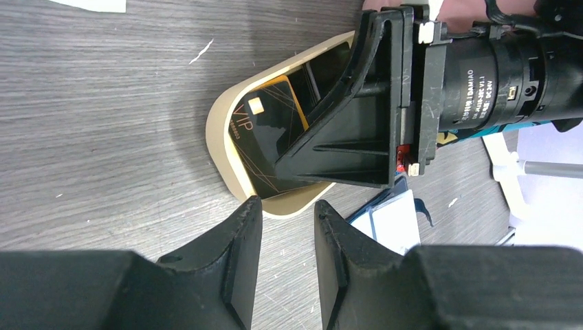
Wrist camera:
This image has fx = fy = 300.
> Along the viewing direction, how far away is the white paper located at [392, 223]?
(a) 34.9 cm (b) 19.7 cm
(a)
